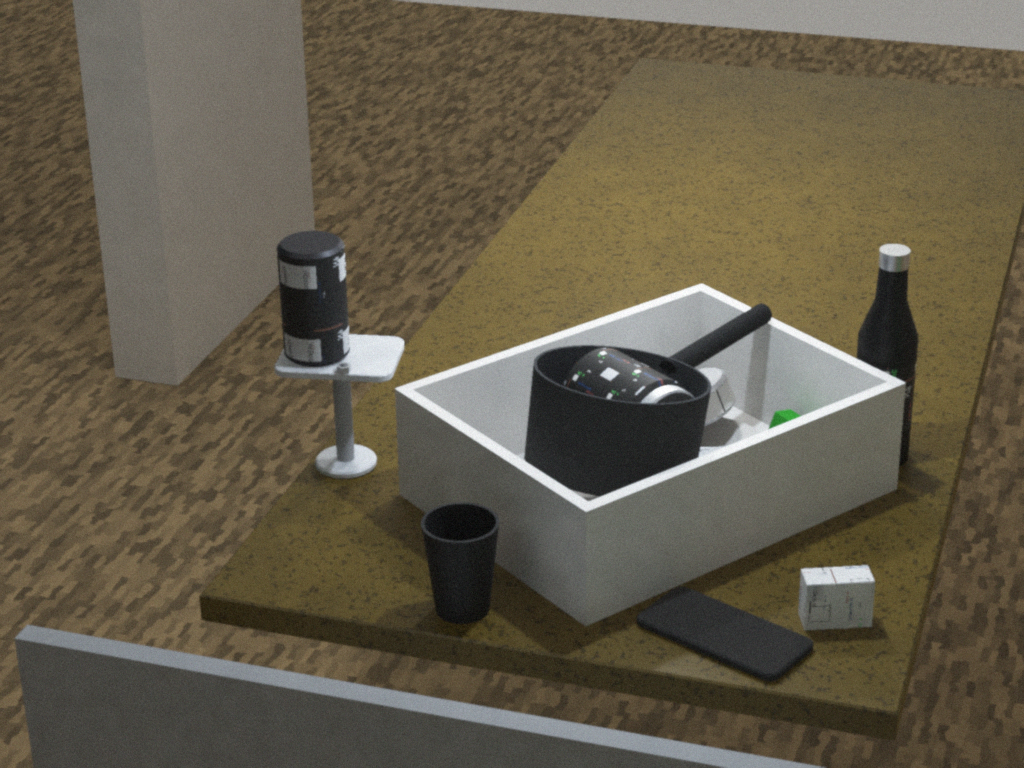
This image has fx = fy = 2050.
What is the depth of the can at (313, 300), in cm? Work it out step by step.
Physical span ≈ 13.4 cm
Endpoints: (309, 231), (317, 366)
Span in pixels = √((317 − 309)² + (366 − 231)²) = 135 px
Depth = focal length × physical span / span in pixels = 2050 × 13.4 / 135 = 203.5 cm
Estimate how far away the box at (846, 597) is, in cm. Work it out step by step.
Physical span ≈ 6.6 cm
Endpoints: (799, 599), (873, 596)
Span in pixels = √((873 − 799)² + (599 − 596)²) = 74 px
Depth = focal length × physical span / span in pixels = 2050 × 6.6 / 74 = 182.8 cm
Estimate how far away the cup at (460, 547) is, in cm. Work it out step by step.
Physical span ≈ 10.9 cm
Endpoints: (460, 502), (460, 623)
Span in pixels = 623 − 502 = 121 px
Depth = focal length × physical span / span in pixels = 2050 × 10.9 / 121 = 184.7 cm
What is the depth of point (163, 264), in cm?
417.2
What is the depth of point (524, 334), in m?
2.39
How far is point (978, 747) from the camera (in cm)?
317.2
